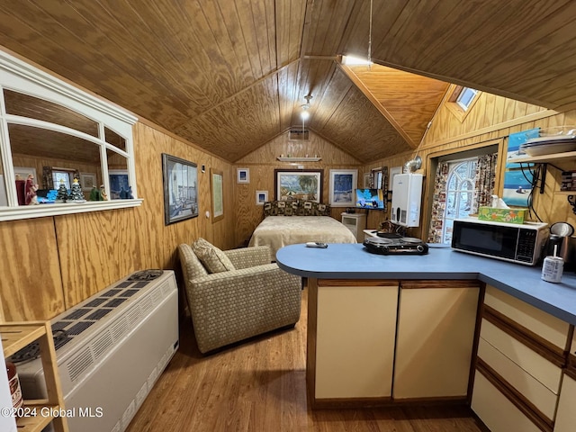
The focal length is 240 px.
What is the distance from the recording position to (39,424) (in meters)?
0.78

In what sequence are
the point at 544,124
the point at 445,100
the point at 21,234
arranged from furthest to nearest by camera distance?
the point at 445,100 → the point at 544,124 → the point at 21,234

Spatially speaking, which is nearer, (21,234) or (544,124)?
(21,234)

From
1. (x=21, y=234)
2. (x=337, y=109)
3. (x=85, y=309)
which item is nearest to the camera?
(x=21, y=234)

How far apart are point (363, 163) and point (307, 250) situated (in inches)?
168

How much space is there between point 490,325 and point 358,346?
2.52 ft

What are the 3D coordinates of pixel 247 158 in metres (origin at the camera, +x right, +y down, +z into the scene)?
(-0.97, -1.35, 5.57)

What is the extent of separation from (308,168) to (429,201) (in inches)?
119

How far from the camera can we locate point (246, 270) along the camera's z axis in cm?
215

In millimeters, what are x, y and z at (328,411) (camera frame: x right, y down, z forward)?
(269, 1317, 1585)

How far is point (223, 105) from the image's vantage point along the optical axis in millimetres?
2490

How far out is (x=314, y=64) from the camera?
99.3 inches

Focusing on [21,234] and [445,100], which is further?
[445,100]

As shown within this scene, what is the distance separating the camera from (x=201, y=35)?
141 cm

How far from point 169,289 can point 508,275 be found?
2290 millimetres

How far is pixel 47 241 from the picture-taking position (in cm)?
119

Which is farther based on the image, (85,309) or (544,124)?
(544,124)

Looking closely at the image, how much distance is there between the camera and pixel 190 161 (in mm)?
2975

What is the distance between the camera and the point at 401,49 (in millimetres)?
1689

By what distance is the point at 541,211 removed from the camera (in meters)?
1.68

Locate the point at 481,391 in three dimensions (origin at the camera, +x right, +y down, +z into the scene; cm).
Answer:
(118, 107, 144)

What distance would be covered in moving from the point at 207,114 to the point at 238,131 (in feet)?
3.78

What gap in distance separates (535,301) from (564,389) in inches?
14.4
